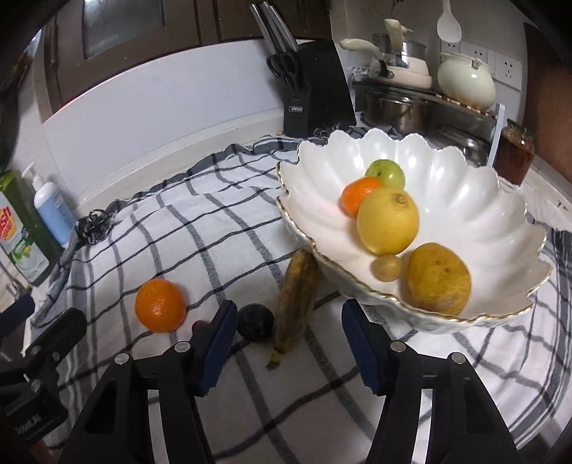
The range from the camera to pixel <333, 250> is 184mm.
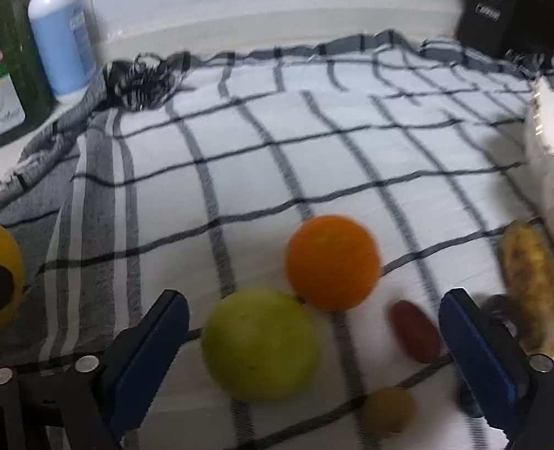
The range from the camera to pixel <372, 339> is 151mm.
